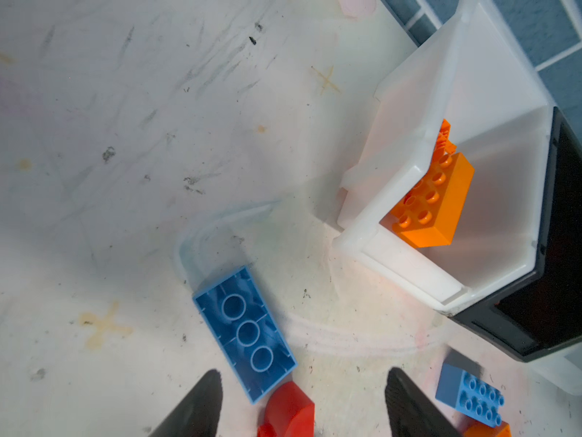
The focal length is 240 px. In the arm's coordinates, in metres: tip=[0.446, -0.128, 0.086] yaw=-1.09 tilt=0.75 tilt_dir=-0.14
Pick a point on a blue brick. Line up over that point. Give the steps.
Blue brick: at (246, 333)
Where the gripper would land: (261, 339)
Gap right in the picture ≈ -0.008 m
Gap up in the picture ≈ 0.004 m
Picture right, in the arm's axes = (cos(yaw), sin(yaw)) = (cos(-1.09), sin(-1.09)) = (0.462, -0.887)
Picture up, in the arm's axes = (-sin(yaw), cos(yaw)) = (0.887, 0.462)
Move = gap right * picture right + gap up * picture up = -0.008 * (0.462, -0.887) + 0.004 * (0.887, 0.462) = (0.000, 0.009) m
Goal = tip + move = (0.446, -0.128) + (0.000, 0.009) = (0.446, -0.119) m
Distance to move = sqrt(0.000^2 + 0.009^2) = 0.009 m
Already lined up (within 0.02 m)? 0.009 < 0.02, so yes
